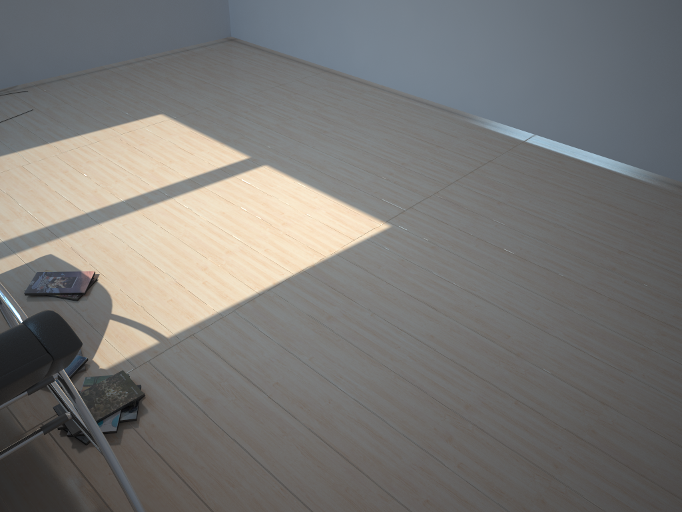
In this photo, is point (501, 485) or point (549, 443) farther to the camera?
point (549, 443)

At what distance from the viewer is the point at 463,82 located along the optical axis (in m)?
5.17

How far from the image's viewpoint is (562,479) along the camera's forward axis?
2285mm

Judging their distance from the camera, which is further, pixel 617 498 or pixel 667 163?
pixel 667 163

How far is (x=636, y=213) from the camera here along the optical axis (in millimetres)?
3971

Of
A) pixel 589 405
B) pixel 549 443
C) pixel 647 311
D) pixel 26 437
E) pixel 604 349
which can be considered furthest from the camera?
pixel 647 311

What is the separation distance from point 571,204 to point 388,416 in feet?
7.57

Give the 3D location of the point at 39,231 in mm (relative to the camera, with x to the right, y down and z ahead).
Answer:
(-1849, -153, 3623)

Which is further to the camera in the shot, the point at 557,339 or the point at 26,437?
the point at 557,339

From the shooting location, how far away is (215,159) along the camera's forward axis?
14.7 ft

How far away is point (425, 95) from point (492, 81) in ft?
2.39

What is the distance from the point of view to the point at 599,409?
257 cm

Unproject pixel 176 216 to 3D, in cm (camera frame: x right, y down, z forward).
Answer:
(-106, -25, 380)

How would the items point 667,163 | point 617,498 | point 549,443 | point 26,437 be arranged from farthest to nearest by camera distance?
point 667,163
point 549,443
point 617,498
point 26,437

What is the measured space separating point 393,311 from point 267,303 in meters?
0.66

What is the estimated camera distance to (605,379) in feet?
8.93

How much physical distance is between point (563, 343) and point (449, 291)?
0.64 m

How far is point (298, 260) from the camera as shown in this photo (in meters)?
3.43

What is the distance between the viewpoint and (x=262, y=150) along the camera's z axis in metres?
4.63

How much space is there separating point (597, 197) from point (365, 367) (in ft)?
7.77

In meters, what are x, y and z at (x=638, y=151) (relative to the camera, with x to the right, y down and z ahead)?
(2.21, -0.77, 4.39)

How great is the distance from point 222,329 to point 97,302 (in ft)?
2.32

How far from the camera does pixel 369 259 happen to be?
345 centimetres
